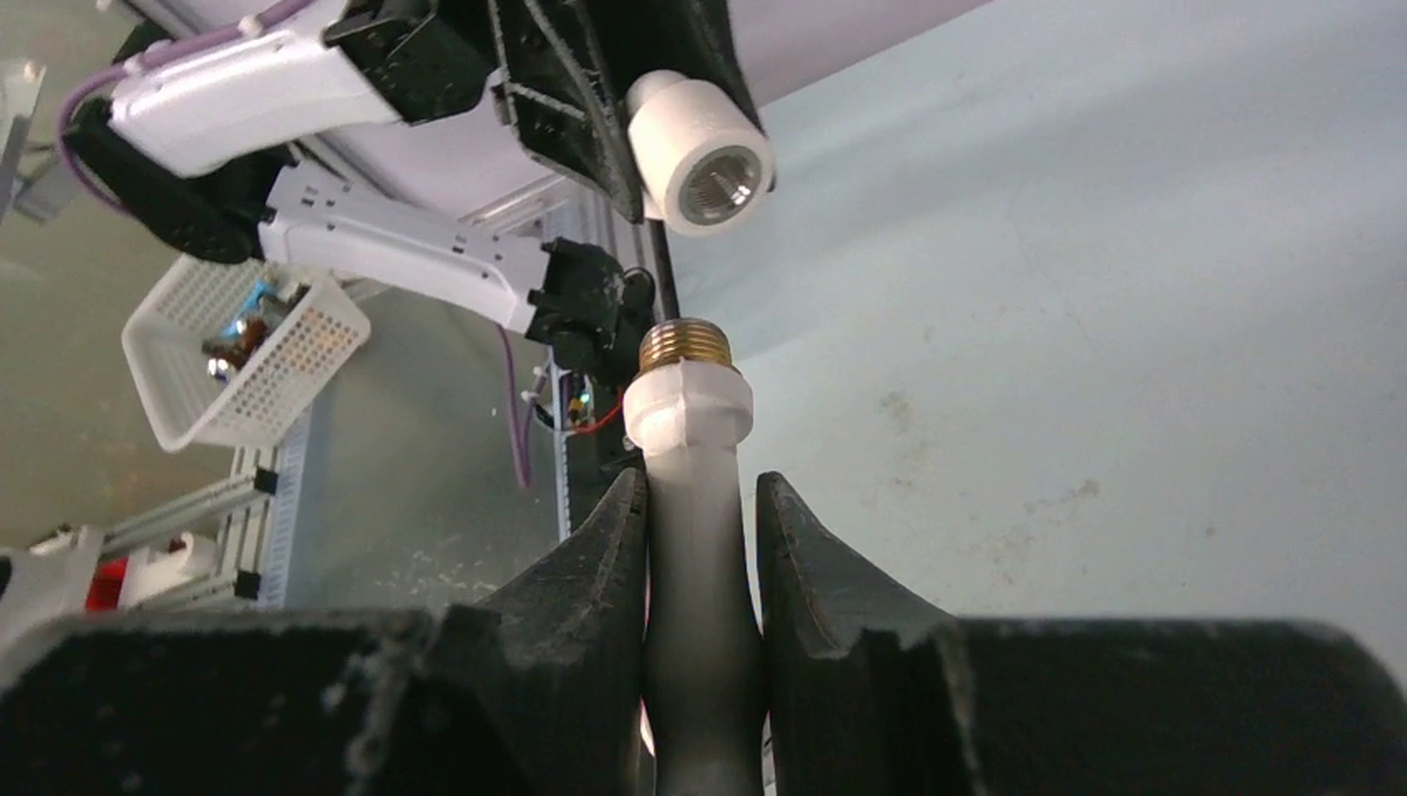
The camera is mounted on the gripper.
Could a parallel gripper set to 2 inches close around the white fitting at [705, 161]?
Yes.
